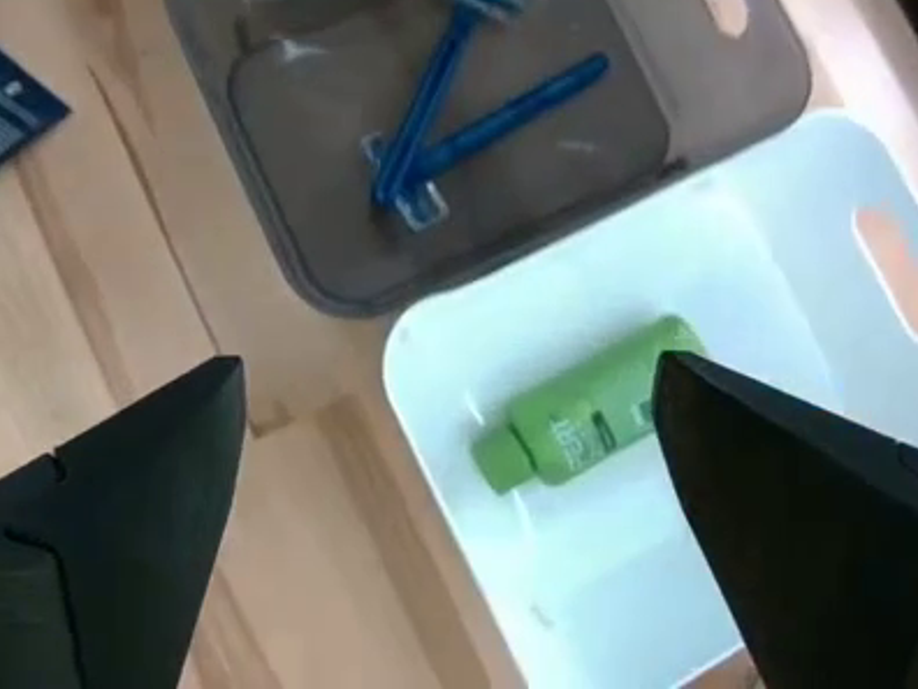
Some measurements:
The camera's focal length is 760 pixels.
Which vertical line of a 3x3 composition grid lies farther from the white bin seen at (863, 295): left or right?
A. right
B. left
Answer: B
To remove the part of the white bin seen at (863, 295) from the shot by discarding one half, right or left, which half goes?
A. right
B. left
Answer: A
